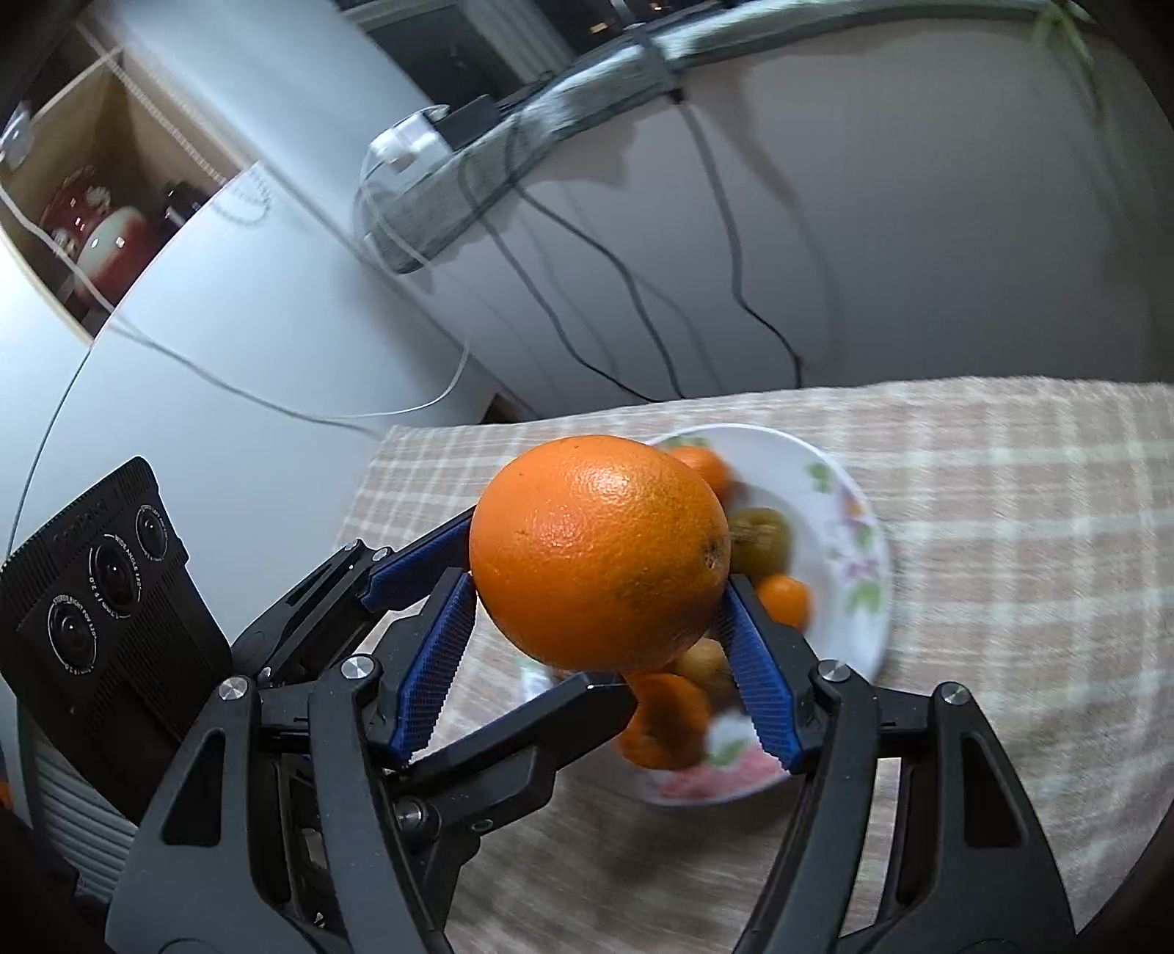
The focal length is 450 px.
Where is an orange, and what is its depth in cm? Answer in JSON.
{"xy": [596, 541], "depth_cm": 9.3}
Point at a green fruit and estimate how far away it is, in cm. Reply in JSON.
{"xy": [760, 534], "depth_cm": 18.1}
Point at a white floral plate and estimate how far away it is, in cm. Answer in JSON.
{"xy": [837, 541], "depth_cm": 16.5}
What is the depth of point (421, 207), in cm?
40.6
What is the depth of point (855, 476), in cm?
19.8
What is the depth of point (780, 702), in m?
0.068
